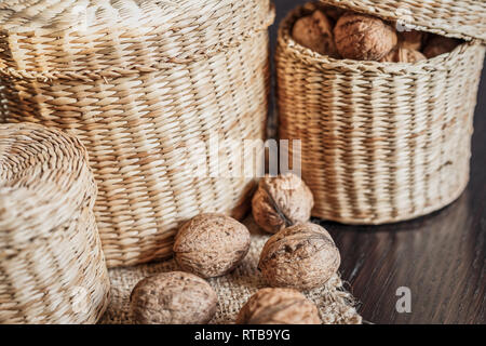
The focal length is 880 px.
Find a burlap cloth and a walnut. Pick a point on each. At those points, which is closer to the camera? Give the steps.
Burlap cloth: at (231, 289), depth ≈ 44.4 cm
Walnut: at (173, 300), depth ≈ 40.3 cm
Compare the depths: 40.3 < 44.4
Closer: walnut
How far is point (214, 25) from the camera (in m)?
0.43
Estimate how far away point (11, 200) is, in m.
0.37
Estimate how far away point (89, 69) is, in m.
0.41
